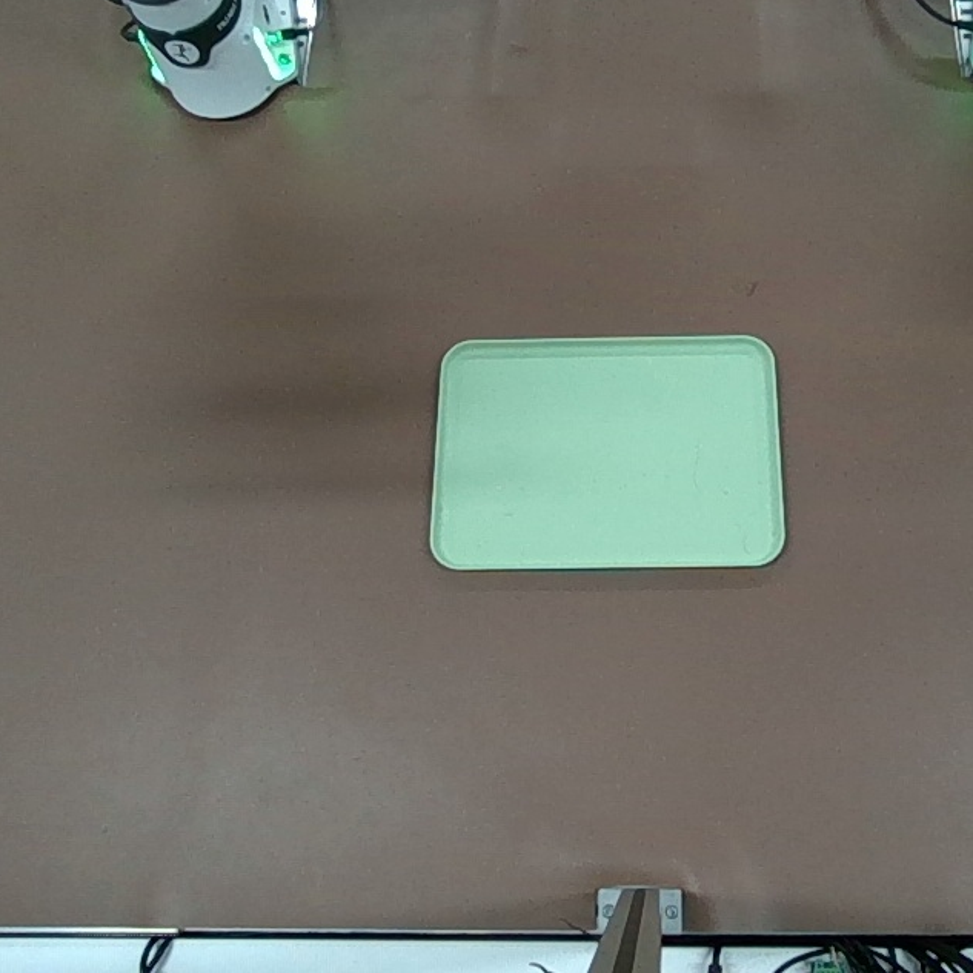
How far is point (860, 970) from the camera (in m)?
0.946
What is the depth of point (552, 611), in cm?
107.4
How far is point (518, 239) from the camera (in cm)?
124.0
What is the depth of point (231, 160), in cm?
128.6
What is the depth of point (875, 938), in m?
0.960
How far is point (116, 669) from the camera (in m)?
1.062
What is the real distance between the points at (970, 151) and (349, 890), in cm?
109.6
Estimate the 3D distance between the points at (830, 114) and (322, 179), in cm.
65.1
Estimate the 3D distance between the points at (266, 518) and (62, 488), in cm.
23.8
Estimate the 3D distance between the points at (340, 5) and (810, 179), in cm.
67.9
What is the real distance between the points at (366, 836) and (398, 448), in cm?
40.6
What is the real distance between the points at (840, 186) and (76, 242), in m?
0.946
